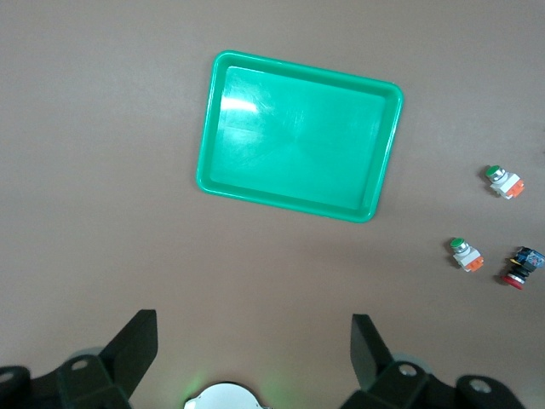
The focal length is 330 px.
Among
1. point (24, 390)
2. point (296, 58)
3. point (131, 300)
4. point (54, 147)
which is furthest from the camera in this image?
point (131, 300)

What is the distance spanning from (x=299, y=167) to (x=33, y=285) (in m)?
0.597

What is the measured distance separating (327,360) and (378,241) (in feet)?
0.922

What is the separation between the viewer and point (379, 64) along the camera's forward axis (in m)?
0.582

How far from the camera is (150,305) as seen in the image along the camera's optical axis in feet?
2.237

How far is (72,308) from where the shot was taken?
68.6 cm

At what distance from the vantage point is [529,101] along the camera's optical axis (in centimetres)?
59.3

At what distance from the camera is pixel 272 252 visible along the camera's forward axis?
655mm

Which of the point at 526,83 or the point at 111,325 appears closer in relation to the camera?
the point at 526,83

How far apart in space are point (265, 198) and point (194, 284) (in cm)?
23.3

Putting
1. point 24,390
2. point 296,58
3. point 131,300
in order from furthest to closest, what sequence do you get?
point 131,300
point 296,58
point 24,390

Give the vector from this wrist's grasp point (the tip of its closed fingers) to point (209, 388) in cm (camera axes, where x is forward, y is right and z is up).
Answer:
(54.5, -13.3, -32.9)

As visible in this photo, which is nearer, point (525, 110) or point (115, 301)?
point (525, 110)

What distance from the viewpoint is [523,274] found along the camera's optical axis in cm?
63.1

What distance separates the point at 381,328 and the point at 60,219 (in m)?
0.688

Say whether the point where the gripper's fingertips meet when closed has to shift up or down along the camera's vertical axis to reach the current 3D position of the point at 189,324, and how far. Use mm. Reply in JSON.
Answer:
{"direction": "down", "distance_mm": 181}

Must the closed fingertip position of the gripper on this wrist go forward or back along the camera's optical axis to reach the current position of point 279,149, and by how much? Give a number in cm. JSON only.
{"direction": "forward", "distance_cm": 45.0}

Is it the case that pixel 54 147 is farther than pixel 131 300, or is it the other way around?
pixel 131 300

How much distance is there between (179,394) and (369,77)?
0.763 metres

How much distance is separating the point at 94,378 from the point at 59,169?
655 mm

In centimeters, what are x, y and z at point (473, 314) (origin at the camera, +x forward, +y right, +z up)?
(67.6, 41.1, -22.0)

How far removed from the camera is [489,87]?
0.588 meters

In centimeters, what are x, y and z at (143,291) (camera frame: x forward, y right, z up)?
(67.6, -27.1, -17.2)

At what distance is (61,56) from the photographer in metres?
0.588

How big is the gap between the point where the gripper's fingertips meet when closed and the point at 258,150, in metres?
0.483

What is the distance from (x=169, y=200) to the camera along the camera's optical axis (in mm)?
637

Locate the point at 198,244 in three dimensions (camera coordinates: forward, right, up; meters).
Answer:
(0.654, -0.151, -0.071)
